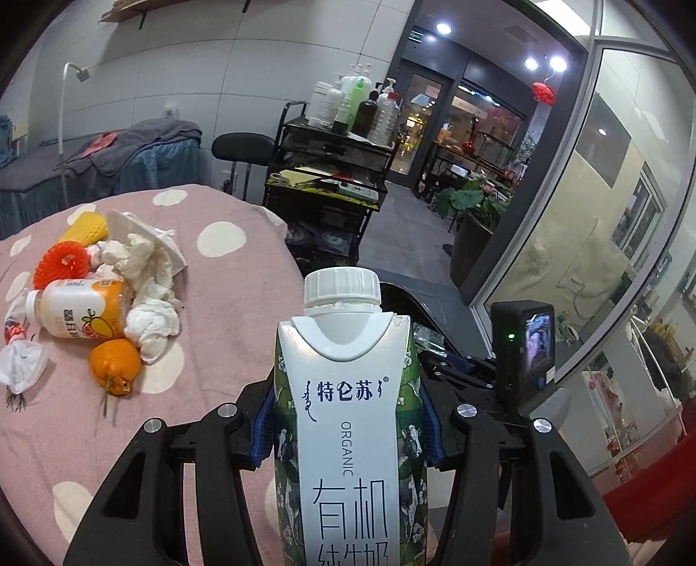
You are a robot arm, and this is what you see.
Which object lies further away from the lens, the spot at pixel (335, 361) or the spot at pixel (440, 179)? spot at pixel (440, 179)
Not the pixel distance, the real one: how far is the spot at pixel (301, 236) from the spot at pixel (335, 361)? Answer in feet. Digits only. 2.7
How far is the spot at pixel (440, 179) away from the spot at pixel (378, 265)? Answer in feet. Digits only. 8.5
